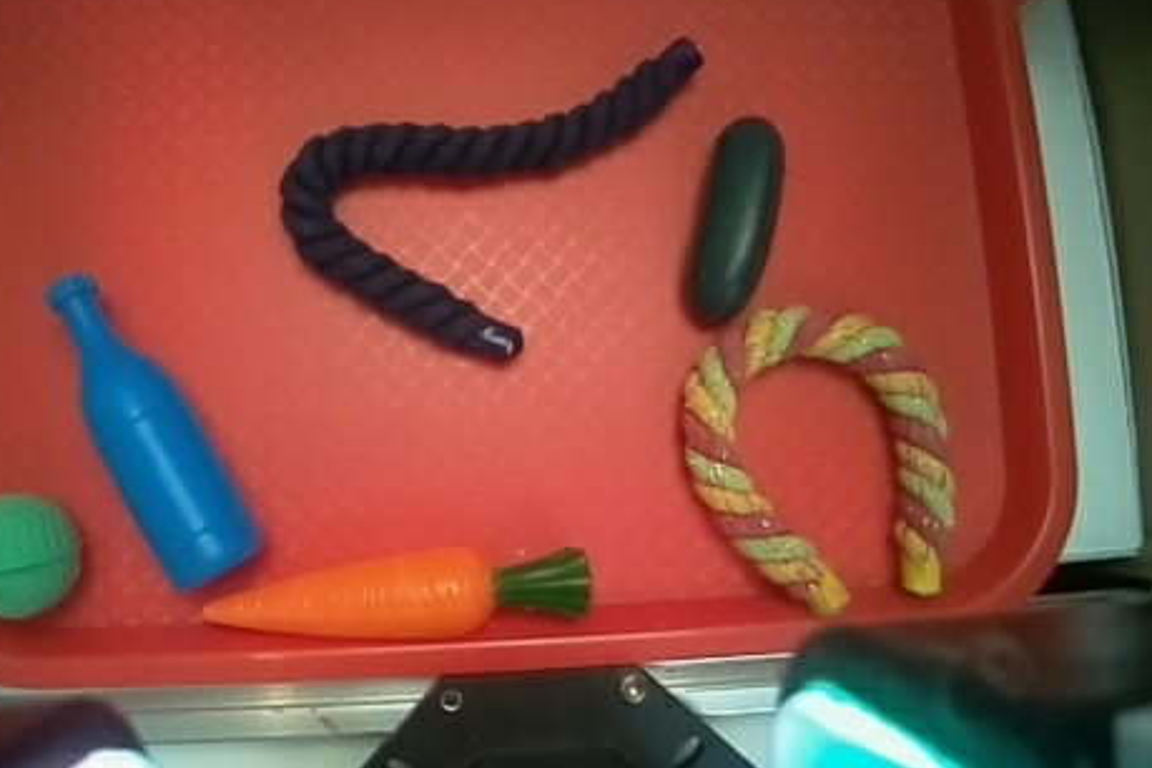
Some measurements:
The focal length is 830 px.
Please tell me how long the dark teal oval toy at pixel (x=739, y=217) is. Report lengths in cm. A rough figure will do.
7 cm or so.
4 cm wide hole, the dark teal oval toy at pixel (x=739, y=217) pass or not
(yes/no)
yes
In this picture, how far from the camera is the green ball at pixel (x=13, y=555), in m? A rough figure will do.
That's 0.25 m.
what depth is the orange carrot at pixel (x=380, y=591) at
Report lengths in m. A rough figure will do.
Its depth is about 0.25 m.
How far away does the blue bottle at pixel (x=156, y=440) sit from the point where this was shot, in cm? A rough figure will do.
Its depth is about 25 cm.
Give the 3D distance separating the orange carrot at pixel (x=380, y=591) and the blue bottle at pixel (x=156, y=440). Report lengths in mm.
~81 mm
